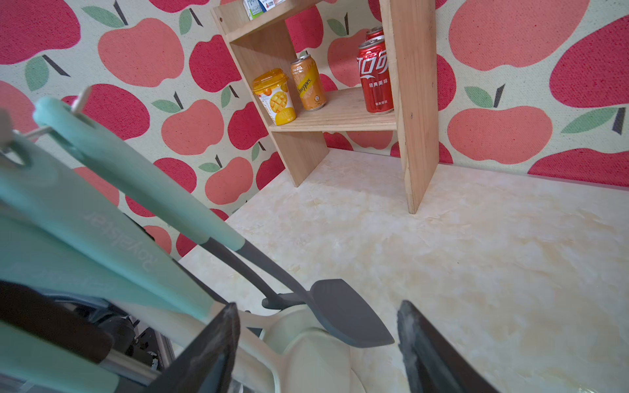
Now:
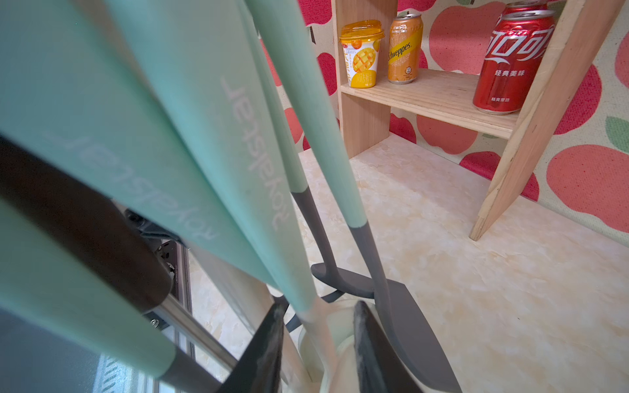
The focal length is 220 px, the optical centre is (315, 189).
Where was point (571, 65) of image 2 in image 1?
[415, 65]
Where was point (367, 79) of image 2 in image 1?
[287, 115]
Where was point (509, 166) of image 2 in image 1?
[406, 149]
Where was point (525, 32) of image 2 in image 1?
[374, 54]
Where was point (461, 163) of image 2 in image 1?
[391, 154]
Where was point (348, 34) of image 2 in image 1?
[259, 86]
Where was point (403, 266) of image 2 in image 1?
[364, 259]
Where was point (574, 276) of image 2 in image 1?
[488, 212]
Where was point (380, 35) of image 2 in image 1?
[285, 79]
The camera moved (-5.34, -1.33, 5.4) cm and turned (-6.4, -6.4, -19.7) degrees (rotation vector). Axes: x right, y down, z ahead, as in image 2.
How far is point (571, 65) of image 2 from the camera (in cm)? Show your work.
In image 1: (415, 65)
Lens distortion: small, but non-square pixels can throw off triangulation
Depth by eye ≈ 28.2 cm
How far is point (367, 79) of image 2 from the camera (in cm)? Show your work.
In image 1: (287, 115)
Lens distortion: small, but non-square pixels can throw off triangulation
Depth by eye ≈ 49.6 cm
